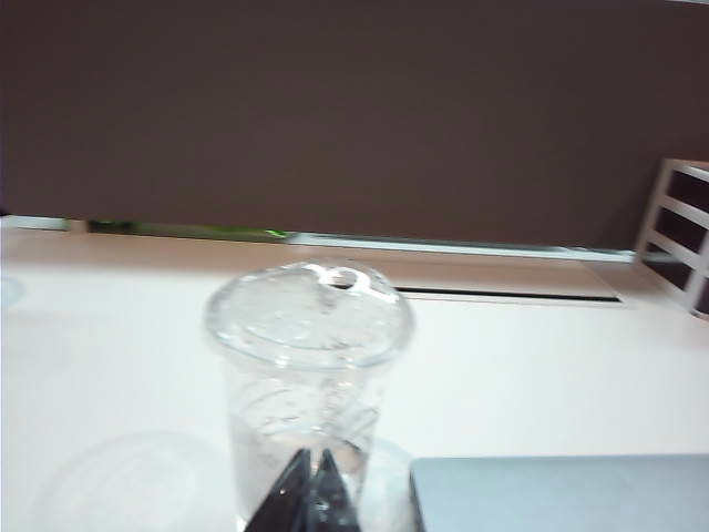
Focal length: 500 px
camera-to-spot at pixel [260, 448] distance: 21.8 centimetres
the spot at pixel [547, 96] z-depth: 63.1 centimetres
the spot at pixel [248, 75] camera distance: 60.5 centimetres
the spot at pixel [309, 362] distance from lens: 19.7 centimetres
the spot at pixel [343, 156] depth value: 65.3 centimetres
